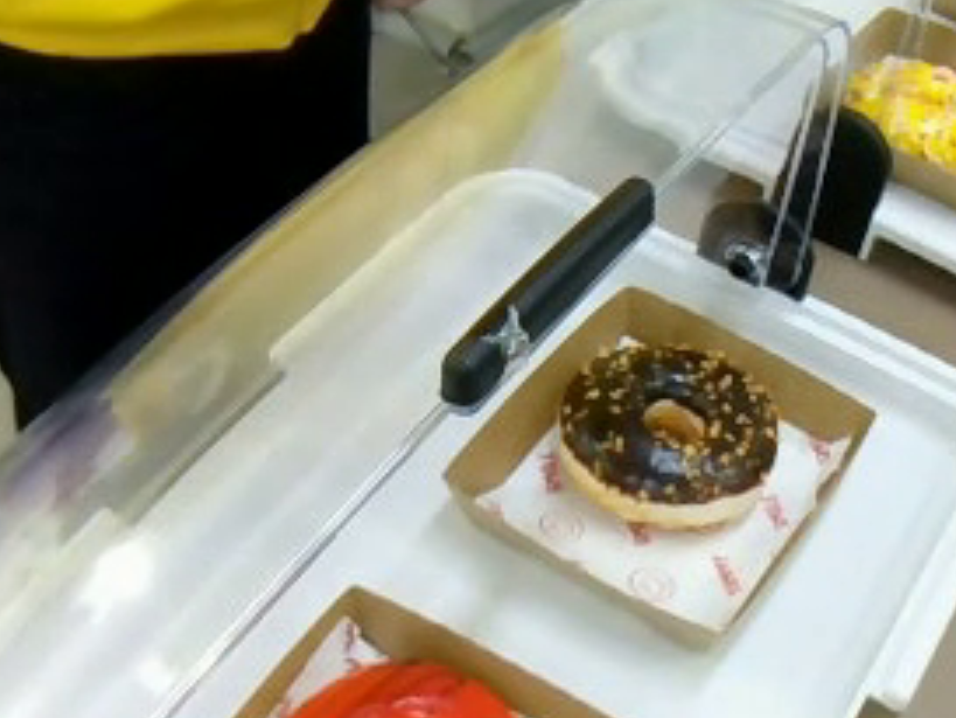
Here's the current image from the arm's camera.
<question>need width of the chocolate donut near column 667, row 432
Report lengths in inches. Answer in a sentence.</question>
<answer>The chocolate donut near column 667, row 432 measures 3.5 inches across.</answer>
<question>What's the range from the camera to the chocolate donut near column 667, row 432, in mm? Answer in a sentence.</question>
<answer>From the lens, the chocolate donut near column 667, row 432 is about 524 millimeters away.</answer>
